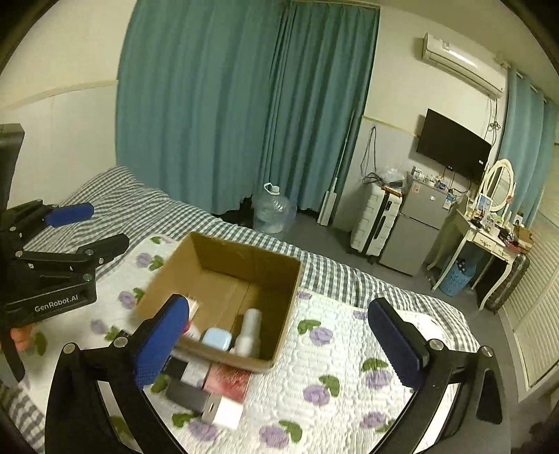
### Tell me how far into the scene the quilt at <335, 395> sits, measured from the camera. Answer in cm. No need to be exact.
The quilt at <335, 395> sits about 29 centimeters away.

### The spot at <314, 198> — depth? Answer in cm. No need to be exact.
Close to 228 centimeters.

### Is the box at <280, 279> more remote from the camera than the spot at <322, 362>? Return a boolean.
true

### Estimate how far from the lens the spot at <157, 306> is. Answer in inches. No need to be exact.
The depth is 12 inches.

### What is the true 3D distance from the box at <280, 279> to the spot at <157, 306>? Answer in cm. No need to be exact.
24 centimeters or so.

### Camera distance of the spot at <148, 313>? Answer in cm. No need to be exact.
It's 28 centimeters away.

